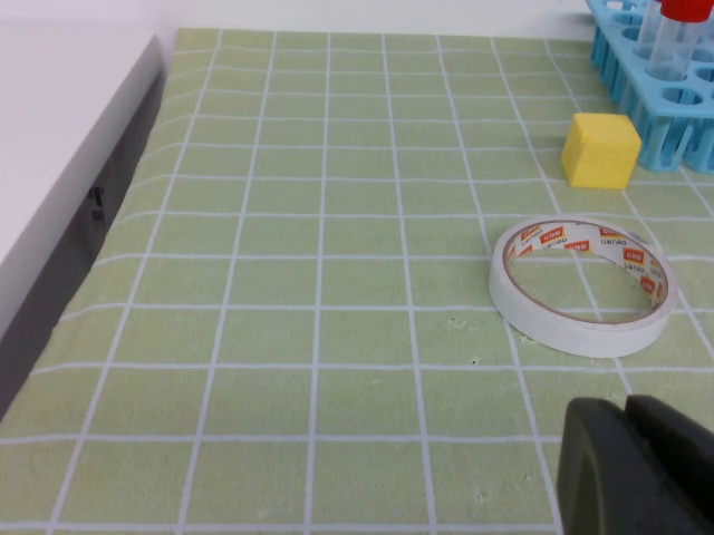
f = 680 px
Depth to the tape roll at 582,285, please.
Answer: About 38.2 cm from the camera.
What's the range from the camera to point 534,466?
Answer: 29.1 cm or so.
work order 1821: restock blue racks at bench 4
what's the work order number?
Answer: the work order number is 1821.
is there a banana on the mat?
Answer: no, there isn't.
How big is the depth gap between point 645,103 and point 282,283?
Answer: Point 645,103 sits 7.1 cm further back.
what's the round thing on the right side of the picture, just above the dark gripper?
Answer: it's a roll of white tape.
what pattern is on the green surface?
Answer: a grid of white lines
